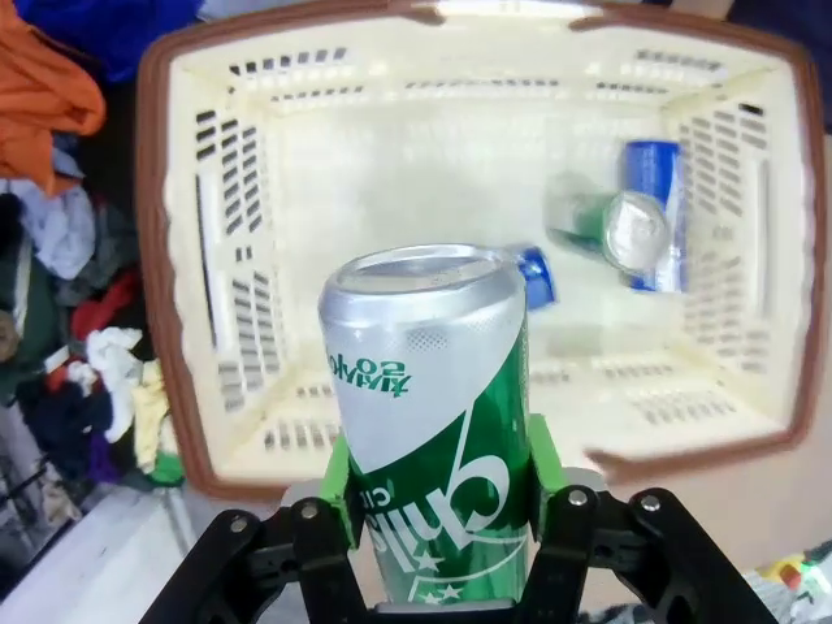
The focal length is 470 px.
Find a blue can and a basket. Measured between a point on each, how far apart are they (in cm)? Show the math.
Blue can: at (533, 260), depth ≈ 36.7 cm
Basket: at (316, 135), depth ≈ 39.3 cm
Difference across the image ≈ 21.8 cm
Depth difference = 39.3 − 36.7 = 2.6 cm
Straight-line distance = √(difference across the image² + depth difference²) = √(21.8² + 2.6²) = 22.0 cm
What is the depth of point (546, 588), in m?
0.08
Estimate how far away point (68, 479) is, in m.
1.16
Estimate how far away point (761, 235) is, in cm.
26.2
